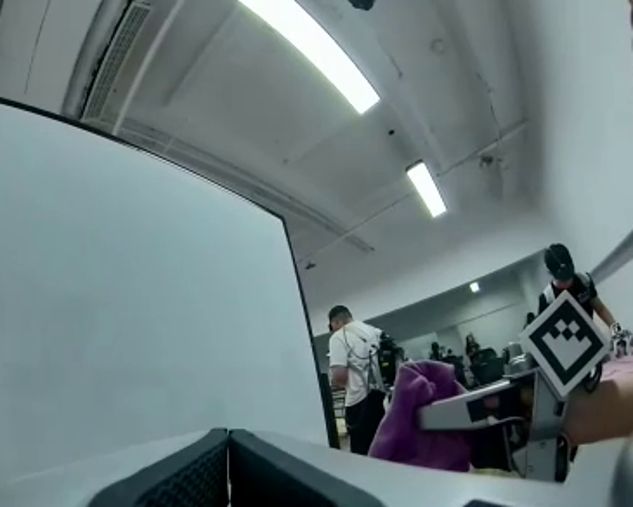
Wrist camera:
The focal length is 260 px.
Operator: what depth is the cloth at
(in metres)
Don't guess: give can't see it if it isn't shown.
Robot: 0.23 m
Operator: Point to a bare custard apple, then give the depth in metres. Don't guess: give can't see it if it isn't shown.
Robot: can't see it
